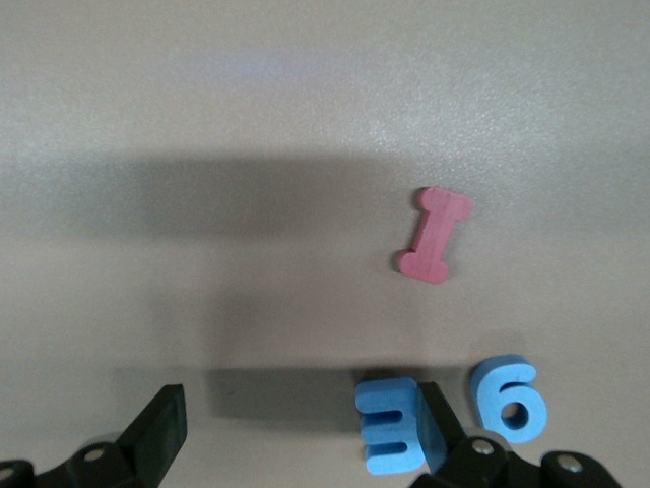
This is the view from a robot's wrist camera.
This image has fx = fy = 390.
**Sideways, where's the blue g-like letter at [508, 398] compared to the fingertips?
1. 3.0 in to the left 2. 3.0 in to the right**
2

